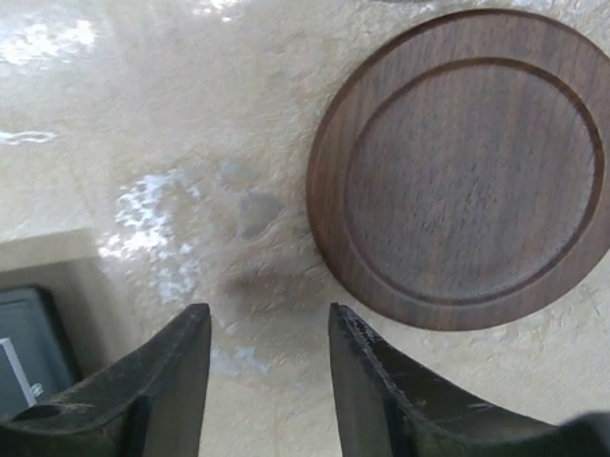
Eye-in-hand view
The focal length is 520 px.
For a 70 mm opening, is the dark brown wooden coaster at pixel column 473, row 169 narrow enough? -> No
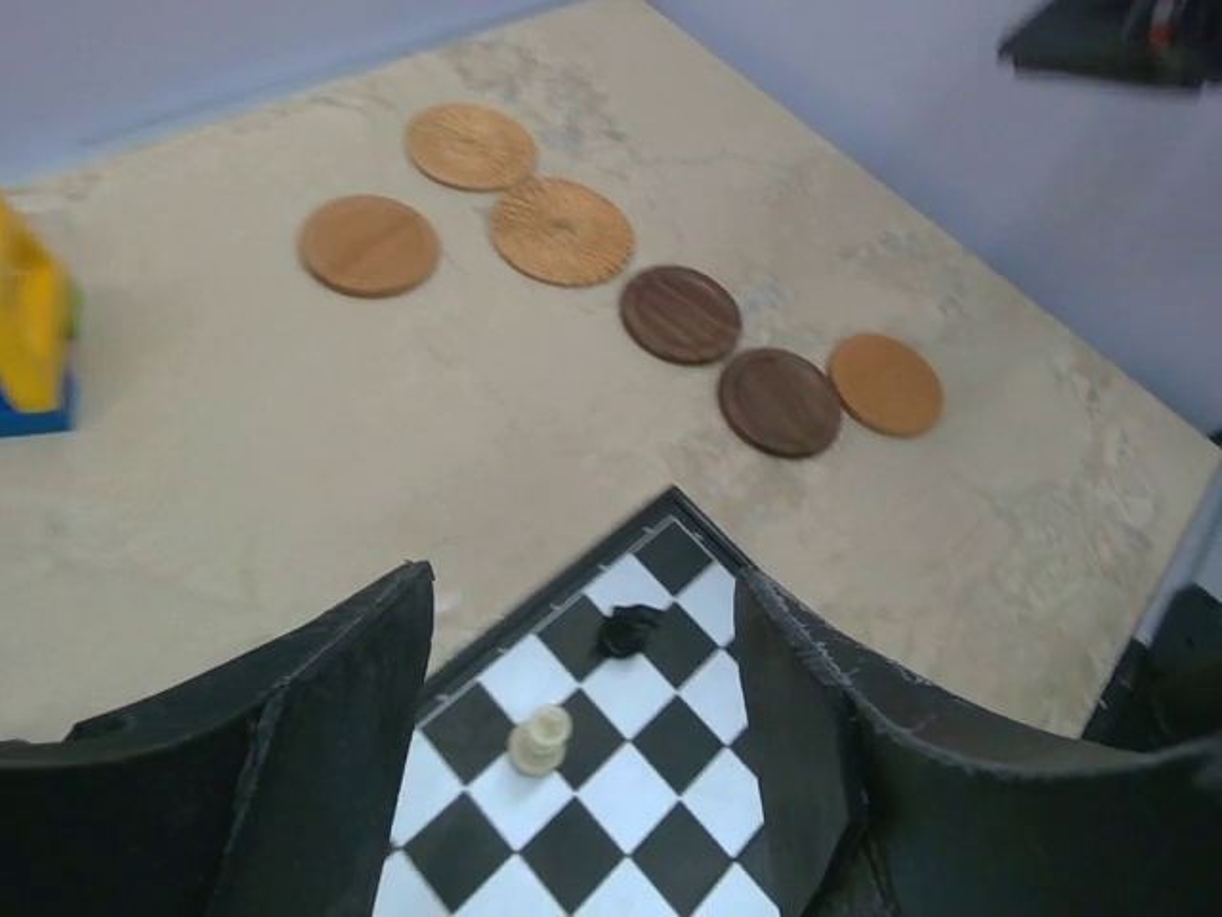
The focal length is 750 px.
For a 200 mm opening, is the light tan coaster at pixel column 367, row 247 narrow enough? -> Yes
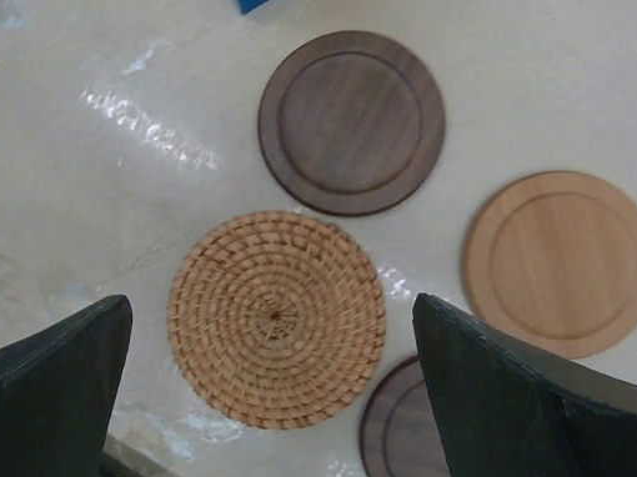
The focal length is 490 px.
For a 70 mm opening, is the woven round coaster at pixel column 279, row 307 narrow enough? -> No
